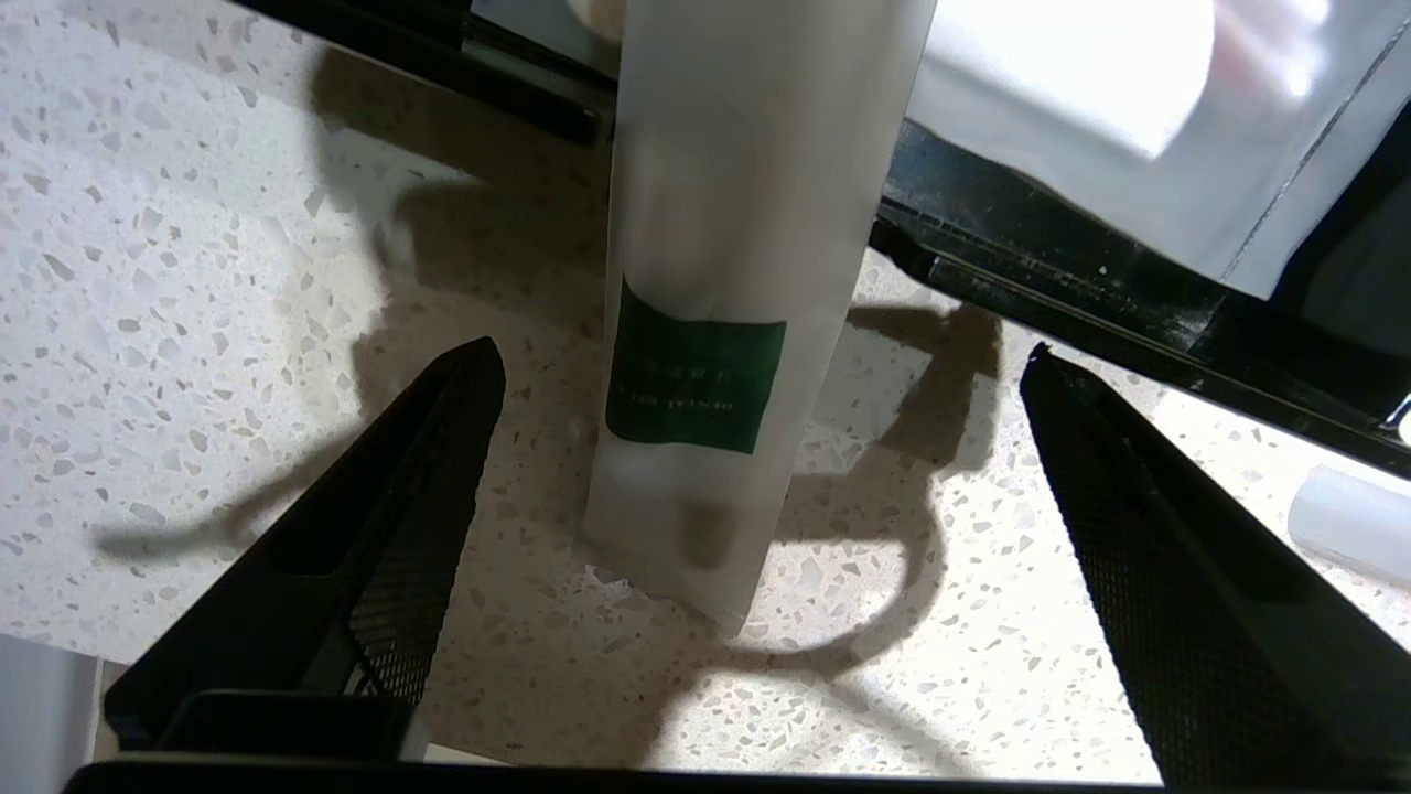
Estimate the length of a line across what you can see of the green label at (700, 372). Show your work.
Actual size ≈ 2.5 cm
Edges: (613, 354), (773, 388)
Size in pixels = sqrt((773 - 613)^2 + (388 - 354)^2) = 164 px
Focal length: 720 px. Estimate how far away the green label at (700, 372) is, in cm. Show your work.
Distance from the camera = focal length * actual size / size in pixels = 720 * 2.5 / 164 = 11.0 cm
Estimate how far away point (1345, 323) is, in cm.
11.6
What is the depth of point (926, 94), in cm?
11.5
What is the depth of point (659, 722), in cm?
18.2
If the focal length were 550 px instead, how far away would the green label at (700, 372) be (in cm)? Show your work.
Distance from the camera = focal length * actual size / size in pixels = 550 * 2.5 / 164 = 8.4 cm
